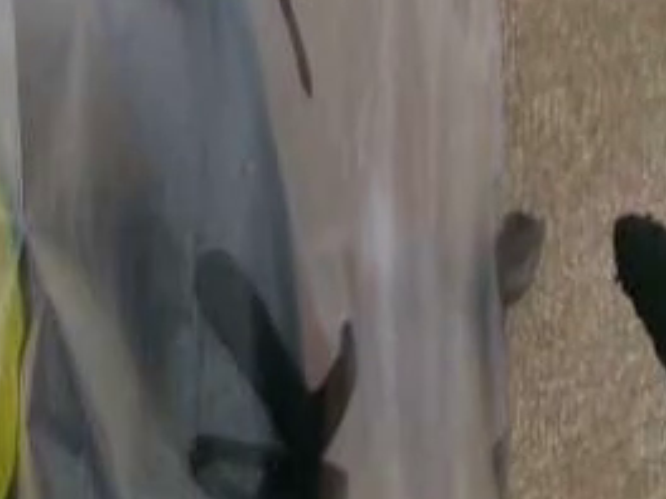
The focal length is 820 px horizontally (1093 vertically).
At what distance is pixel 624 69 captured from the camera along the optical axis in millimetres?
366

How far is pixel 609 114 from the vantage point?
14.34 inches

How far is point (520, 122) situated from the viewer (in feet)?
1.204

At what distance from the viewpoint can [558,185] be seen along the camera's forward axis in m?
0.362

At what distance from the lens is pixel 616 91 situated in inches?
14.37

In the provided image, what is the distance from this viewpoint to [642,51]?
1.202ft

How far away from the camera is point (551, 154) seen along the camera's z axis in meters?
0.364

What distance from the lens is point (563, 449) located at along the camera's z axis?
34.8cm

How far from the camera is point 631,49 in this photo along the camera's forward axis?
367 mm
